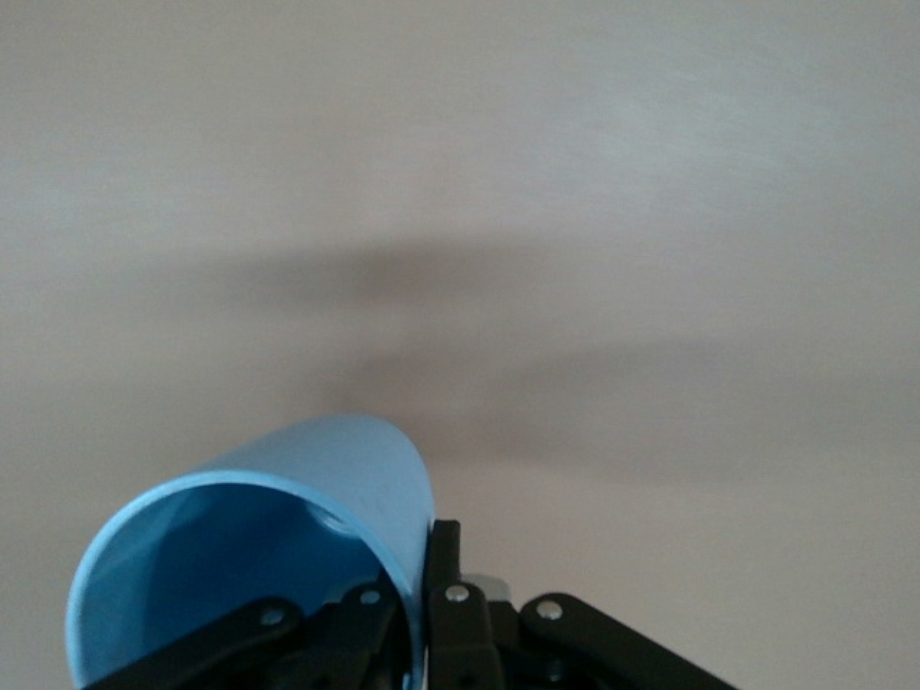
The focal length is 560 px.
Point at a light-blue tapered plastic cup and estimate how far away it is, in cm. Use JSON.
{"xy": [295, 516], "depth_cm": 20.5}
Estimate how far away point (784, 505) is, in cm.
27.0
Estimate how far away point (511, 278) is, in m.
0.259
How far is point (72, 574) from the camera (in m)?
0.336
